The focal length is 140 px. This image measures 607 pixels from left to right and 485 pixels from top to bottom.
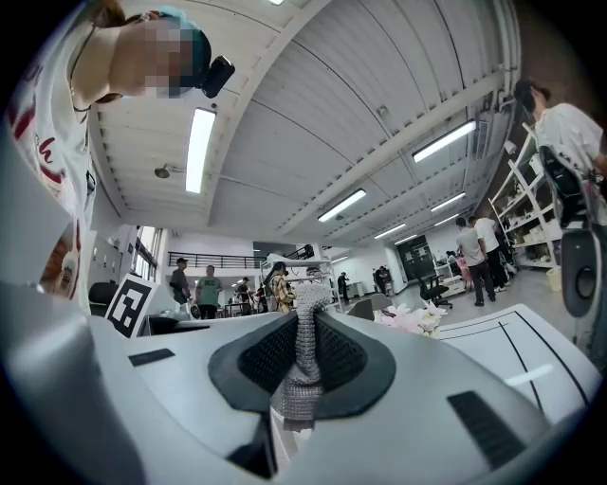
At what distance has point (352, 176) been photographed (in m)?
2.38

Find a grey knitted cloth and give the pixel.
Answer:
(303, 366)

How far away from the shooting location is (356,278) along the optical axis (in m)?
5.02

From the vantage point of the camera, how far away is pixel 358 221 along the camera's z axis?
175.51 inches

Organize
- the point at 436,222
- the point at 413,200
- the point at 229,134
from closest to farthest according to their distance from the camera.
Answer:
1. the point at 229,134
2. the point at 413,200
3. the point at 436,222

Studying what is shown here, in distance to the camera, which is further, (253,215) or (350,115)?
(253,215)

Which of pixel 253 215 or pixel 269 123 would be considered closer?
pixel 269 123

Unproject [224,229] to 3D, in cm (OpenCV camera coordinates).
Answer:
(-203.1, -29.4, 326.5)

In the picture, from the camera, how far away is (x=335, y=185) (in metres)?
2.65

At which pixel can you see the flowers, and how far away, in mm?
(413, 320), 240 mm

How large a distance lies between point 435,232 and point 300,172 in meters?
5.49

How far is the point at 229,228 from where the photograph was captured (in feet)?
11.07

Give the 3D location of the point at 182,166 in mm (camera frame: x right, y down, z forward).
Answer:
(-1840, -1124, 1591)

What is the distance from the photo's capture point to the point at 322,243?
4.89m

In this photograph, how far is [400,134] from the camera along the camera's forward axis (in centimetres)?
166.6

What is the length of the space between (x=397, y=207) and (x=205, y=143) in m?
5.04

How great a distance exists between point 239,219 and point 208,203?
1.10 meters

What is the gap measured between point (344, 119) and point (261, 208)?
238.1 cm

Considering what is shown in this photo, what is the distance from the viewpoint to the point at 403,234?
513.4 cm
